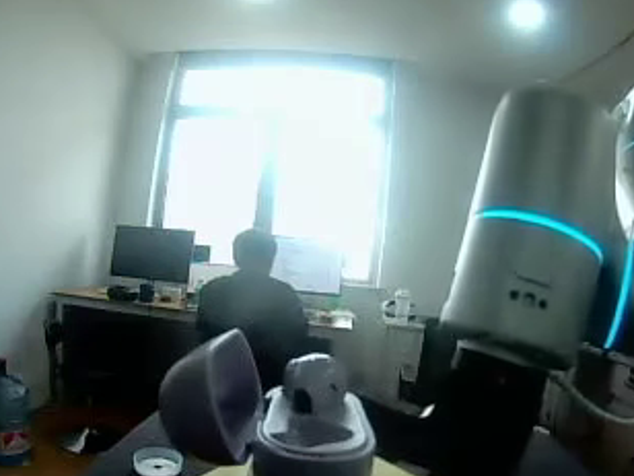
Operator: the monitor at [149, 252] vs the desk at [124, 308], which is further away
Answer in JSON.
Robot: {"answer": "monitor"}
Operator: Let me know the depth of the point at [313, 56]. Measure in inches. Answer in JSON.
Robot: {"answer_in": 116.1}
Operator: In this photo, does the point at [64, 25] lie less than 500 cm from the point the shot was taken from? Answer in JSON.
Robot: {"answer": true}
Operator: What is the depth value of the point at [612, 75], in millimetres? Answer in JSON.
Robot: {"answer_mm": 2193}
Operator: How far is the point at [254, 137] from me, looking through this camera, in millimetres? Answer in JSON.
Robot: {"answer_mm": 2962}
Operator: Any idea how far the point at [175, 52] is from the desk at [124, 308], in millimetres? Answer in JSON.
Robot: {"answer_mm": 2007}
